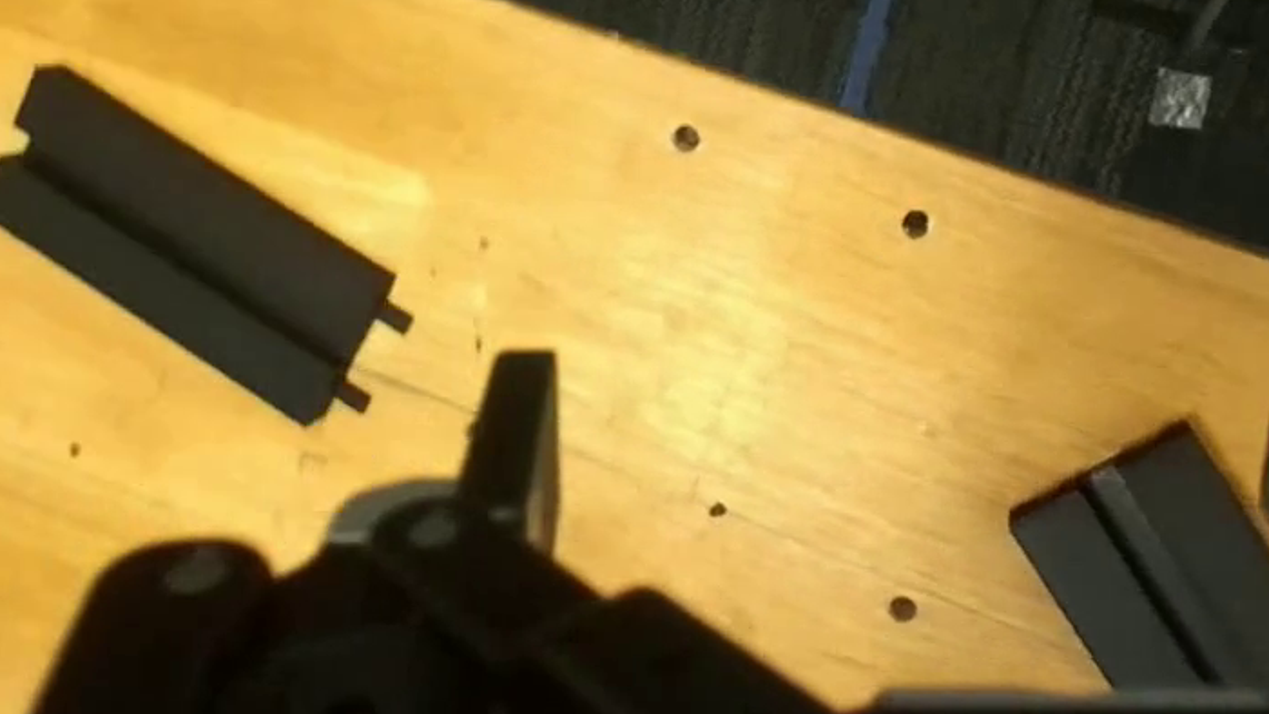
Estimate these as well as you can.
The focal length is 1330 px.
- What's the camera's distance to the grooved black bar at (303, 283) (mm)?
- approximately 477 millimetres
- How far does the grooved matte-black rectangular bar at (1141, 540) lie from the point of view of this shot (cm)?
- approximately 39.9 centimetres
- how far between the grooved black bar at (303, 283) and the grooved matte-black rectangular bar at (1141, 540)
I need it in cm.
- approximately 29.3 centimetres
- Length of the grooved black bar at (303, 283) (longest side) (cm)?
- approximately 15.8 centimetres
